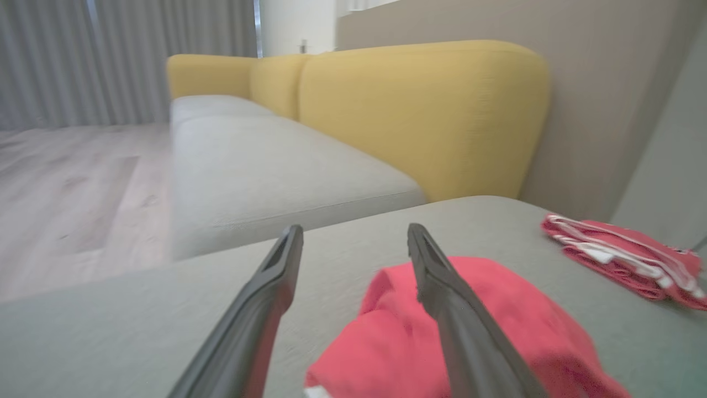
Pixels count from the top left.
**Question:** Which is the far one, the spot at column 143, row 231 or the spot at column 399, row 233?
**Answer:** The spot at column 143, row 231

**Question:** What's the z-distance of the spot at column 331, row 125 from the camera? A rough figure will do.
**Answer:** Roughly 116cm

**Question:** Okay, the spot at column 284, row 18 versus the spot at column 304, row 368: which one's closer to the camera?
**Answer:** The spot at column 304, row 368

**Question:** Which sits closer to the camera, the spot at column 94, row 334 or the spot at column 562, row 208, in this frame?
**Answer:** The spot at column 94, row 334

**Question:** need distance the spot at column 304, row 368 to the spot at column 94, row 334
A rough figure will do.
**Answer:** Roughly 17cm

